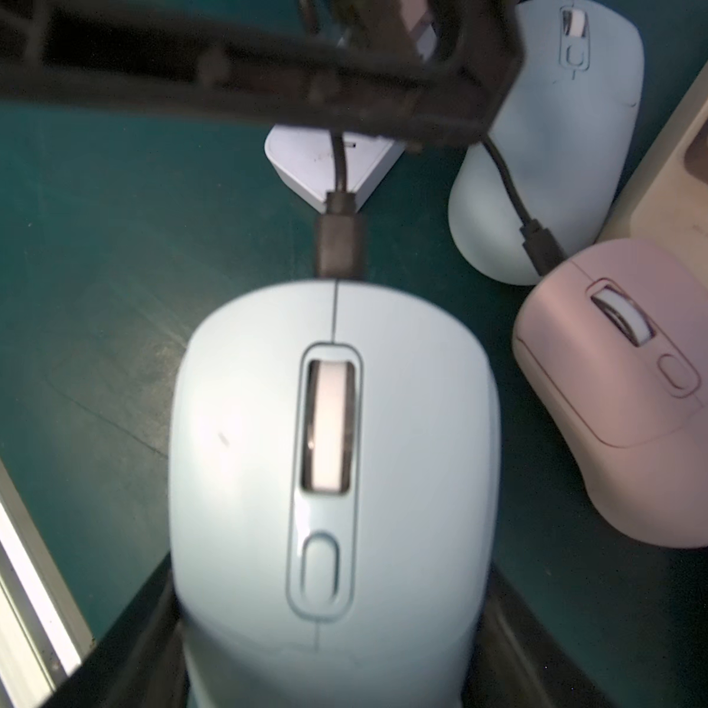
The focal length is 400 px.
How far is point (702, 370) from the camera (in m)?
0.12
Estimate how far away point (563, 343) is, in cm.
13.7
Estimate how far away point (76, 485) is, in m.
0.19
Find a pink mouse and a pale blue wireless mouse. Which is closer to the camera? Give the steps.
Pink mouse: at (639, 398), depth ~ 12.8 cm
Pale blue wireless mouse: at (333, 428), depth ~ 6.7 cm
Depths: 6.7 < 12.8
Answer: pale blue wireless mouse
